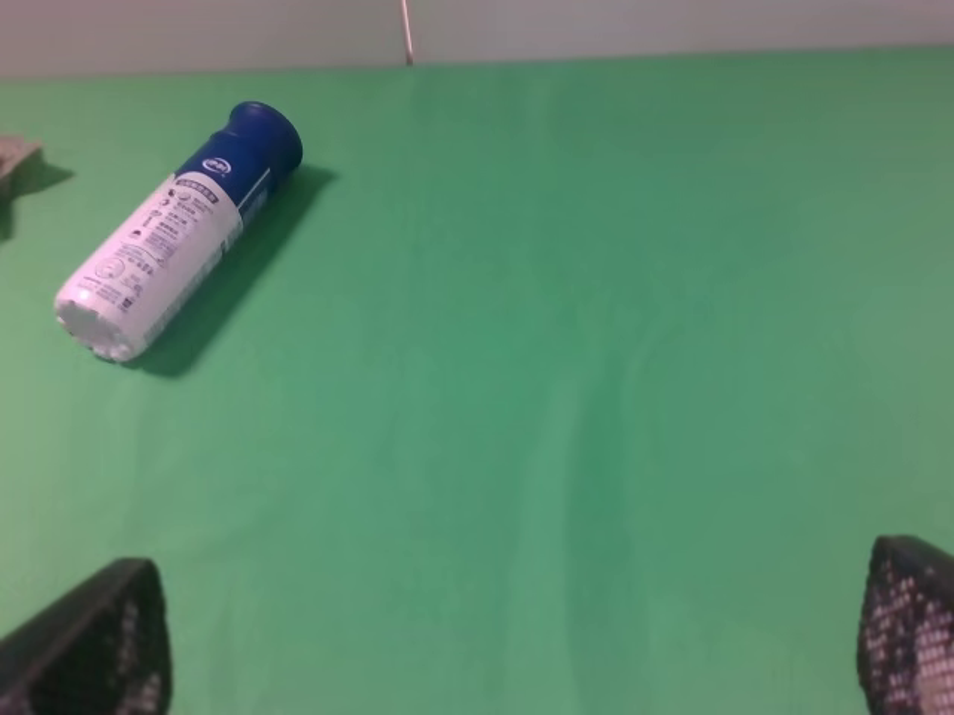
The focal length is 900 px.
Before I go further, how long is the bottle in cm? Answer: 17.4
